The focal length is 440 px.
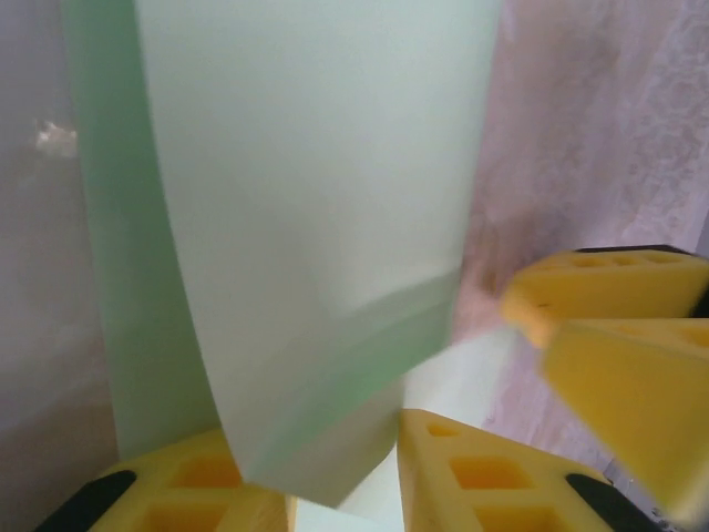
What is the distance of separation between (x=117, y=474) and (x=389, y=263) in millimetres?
70

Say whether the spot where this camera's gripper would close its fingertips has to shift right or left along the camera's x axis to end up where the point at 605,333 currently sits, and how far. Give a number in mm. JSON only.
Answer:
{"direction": "right", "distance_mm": 46}

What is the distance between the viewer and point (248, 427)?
0.080 metres

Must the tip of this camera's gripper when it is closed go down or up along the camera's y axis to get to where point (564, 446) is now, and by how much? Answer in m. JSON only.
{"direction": "down", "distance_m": 0.085}

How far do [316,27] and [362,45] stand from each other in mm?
11

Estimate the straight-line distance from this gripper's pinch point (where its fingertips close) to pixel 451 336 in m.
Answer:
0.057

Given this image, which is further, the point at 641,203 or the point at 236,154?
the point at 641,203

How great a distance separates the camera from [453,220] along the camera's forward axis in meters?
0.121

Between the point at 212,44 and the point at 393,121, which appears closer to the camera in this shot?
the point at 212,44

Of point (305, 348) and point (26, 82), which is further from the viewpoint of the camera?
point (305, 348)

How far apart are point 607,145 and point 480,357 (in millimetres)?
114

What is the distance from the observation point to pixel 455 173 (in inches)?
4.57

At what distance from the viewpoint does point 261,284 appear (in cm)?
8.3

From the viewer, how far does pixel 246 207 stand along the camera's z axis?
0.075 meters

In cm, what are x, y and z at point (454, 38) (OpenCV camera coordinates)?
(2.5, -5.4, 10.1)

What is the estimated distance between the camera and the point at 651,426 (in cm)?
7.0

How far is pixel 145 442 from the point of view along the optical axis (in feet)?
0.248

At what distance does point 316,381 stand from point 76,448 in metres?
0.048

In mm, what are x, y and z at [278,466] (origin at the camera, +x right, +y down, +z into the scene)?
(-11, 32, 72)

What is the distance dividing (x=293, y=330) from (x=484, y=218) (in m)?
0.074

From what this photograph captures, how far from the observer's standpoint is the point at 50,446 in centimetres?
6.5

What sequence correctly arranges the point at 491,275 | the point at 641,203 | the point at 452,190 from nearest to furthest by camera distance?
the point at 452,190
the point at 491,275
the point at 641,203

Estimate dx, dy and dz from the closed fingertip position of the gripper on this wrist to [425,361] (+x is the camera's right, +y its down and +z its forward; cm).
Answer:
(2.3, -0.6, 3.9)

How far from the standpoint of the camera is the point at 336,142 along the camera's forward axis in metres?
0.085

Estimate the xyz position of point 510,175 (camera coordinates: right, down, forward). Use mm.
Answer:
(51, -30, 137)

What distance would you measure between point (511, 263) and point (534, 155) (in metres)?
0.037

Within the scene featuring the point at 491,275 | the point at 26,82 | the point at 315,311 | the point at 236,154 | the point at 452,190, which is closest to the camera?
the point at 26,82
